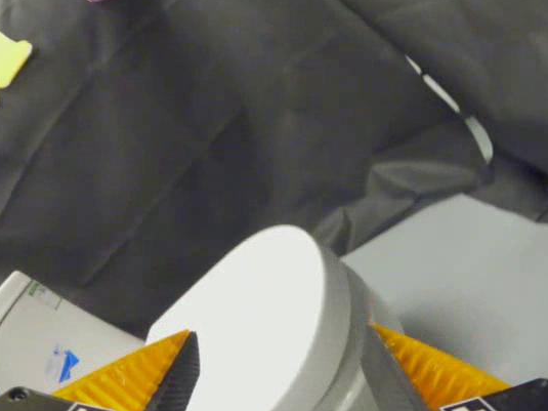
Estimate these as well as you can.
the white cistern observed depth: 396 mm
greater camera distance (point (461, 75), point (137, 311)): point (137, 311)
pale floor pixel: (540, 290)
